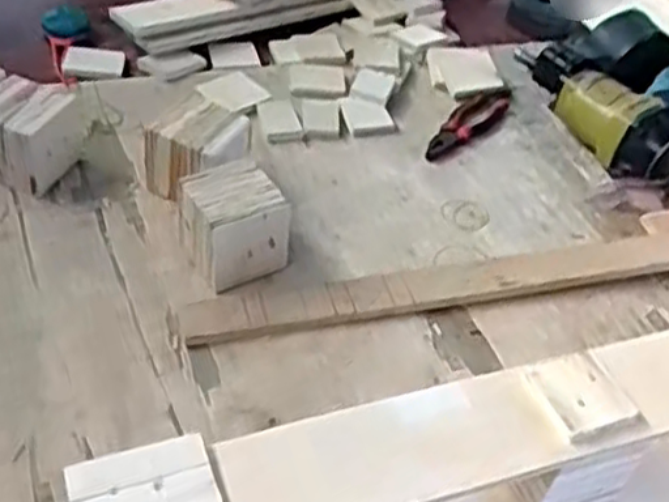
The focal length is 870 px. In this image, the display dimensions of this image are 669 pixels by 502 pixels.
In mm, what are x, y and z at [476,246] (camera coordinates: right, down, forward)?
(165, -5, 1008)

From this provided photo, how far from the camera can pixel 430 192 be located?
107.2 cm

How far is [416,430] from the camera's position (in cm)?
64.0

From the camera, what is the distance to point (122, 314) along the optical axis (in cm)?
92.1

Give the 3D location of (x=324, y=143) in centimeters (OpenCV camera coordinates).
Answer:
(-1.3, -14.0, 112.2)

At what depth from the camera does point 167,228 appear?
0.999 meters

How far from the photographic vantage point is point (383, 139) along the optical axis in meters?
1.141

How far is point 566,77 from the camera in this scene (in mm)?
1160

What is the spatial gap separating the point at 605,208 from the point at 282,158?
1.364ft

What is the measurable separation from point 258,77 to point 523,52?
1.252 feet

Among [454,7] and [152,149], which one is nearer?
[152,149]

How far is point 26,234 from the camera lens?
1005mm

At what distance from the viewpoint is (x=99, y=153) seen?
109.5 centimetres

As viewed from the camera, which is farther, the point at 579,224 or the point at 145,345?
the point at 579,224

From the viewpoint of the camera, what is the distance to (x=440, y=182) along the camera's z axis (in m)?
1.086

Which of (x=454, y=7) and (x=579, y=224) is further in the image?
(x=454, y=7)

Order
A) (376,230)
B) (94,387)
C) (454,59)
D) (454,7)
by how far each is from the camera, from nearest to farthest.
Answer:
(94,387)
(376,230)
(454,59)
(454,7)

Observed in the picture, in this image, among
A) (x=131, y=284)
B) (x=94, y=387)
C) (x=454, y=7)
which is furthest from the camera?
(x=454, y=7)

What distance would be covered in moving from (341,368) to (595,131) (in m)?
0.484

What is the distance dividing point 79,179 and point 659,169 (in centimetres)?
72.3

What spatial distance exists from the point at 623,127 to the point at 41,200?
72.7 cm

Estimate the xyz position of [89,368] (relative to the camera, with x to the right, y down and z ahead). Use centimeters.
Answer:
(-23.9, 11.4, 84.4)

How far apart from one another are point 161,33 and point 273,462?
80.9 centimetres
